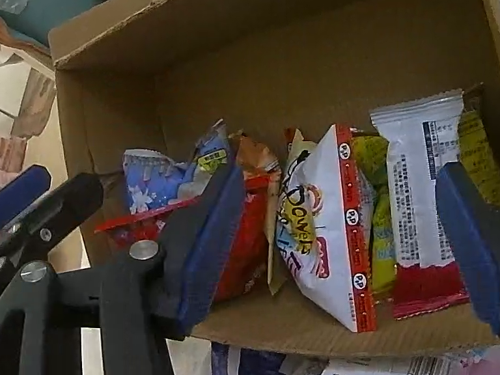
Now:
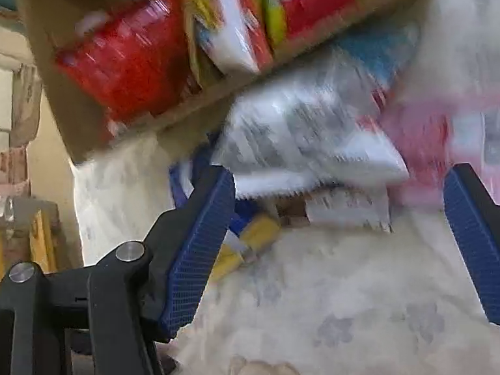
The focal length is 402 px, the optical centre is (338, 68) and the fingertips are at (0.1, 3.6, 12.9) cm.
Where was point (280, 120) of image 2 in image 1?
out of view
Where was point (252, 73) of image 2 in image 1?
[348, 333]
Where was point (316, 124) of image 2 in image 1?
out of view
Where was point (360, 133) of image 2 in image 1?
out of view
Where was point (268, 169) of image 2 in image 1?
out of view
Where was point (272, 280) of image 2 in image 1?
out of view
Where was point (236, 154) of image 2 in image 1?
out of view
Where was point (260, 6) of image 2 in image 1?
[369, 254]
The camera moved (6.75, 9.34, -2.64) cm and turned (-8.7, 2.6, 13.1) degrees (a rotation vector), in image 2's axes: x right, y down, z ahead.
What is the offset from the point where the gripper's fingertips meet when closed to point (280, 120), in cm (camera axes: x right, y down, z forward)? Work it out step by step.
In image 1: out of view, so can't triangulate
Estimated depth ≈ 18.0 cm
Right of the camera = (x - centre x) * depth / focal length = (280 - 338) * 18.0 / 402 = -2.6 cm
Down from the camera = (y - centre y) * depth / focal length = (120 - 68) * 18.0 / 402 = 2.3 cm
From the fingertips = (right, down, depth) - fingertips = (-2.6, 2.3, 18.0) - (0.1, 3.6, 12.9) = (-2.7, -1.3, 5.1) cm
Would the fingertips close on that exact spot? no
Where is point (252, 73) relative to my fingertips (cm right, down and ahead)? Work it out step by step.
In image 1: (348, 333)
Lens distortion: too large to triangulate
Estimated depth ≈ 18.8 cm
Right of the camera = (x - centre x) * depth / focal length = (252 - 338) * 18.8 / 402 = -4.0 cm
Down from the camera = (y - centre y) * depth / focal length = (73 - 68) * 18.8 / 402 = 0.2 cm
From the fingertips = (right, down, depth) - fingertips = (-4.0, 0.2, 18.8) - (0.1, 3.6, 12.9) = (-4.1, -3.4, 5.9) cm
Would the fingertips close on that exact spot? no
